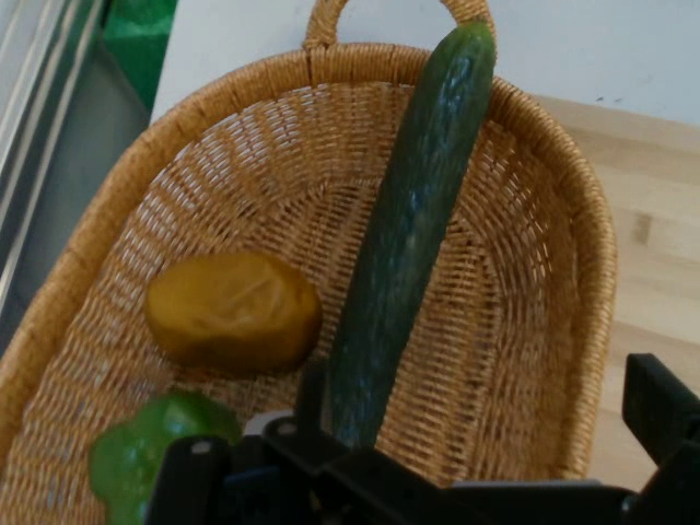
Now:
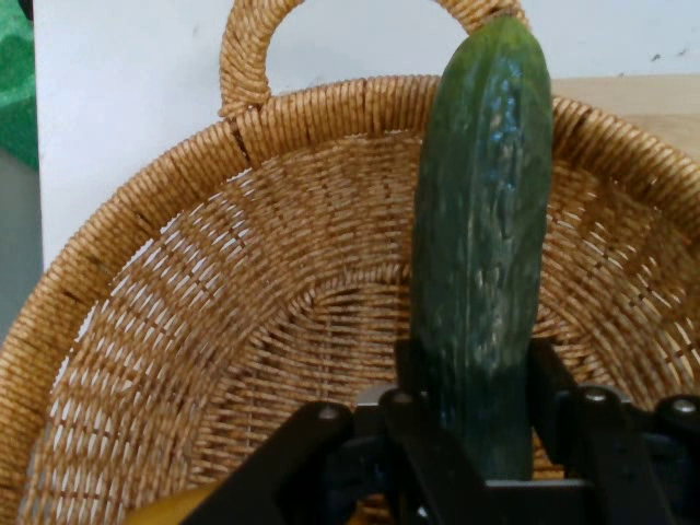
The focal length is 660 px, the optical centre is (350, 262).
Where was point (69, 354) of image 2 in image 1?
[166, 167]
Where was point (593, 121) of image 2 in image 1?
[515, 96]
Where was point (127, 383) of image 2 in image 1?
[192, 204]
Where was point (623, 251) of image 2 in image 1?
[524, 193]
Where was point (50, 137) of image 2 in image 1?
[174, 56]
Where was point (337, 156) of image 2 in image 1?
[366, 94]
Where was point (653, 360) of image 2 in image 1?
[524, 265]
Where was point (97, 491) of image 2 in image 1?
[155, 262]
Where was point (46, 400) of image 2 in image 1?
[145, 188]
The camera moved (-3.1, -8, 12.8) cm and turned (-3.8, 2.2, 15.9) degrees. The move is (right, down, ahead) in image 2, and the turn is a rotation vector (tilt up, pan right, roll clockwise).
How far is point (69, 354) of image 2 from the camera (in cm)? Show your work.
Match in image 1: (166, 167)
Lens distortion: small
Corrected for the turn = (166, 167) rotated by (3.8, -2.2, -15.9) degrees = (111, 180)
Shift in y = 180 - 354 = -174 px
Pixels from centre = 180 - 262 = -82 px
Depth = (focal length * move down - pixels from centre * move ahead) / shift = (660 * (-8) - (-82) * 12.8) / (-174) = (-5280 - (-1049.6)) / (-174) = -4230.4 / (-174) = 24.3 cm
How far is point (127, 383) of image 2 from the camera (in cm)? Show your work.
Match in image 1: (192, 204)
Lens distortion: small
Corrected for the turn = (192, 204) rotated by (3.8, -2.2, -15.9) degrees = (148, 209)
Shift in y = 209 - 383 = -174 px
Pixels from centre = 209 - 262 = -53 px
Depth = (focal length * move down - pixels from centre * move ahead) / shift = (660 * (-8) - (-53) * 12.8) / (-174) = (-5280 - (-678.4)) / (-174) = -4601.6 / (-174) = 26.4 cm
